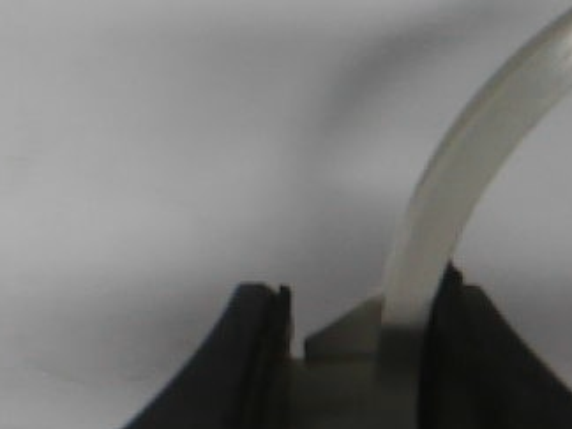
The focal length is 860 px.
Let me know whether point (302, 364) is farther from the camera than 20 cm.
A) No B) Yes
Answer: A
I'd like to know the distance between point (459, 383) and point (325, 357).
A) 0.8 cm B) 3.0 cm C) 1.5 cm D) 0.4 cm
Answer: B
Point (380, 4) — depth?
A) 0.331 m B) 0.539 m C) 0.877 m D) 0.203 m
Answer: D
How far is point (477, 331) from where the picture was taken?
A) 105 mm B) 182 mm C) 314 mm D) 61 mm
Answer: A
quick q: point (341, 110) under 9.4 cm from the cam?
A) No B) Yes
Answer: A
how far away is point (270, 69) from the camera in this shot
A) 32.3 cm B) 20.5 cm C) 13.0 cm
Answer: B
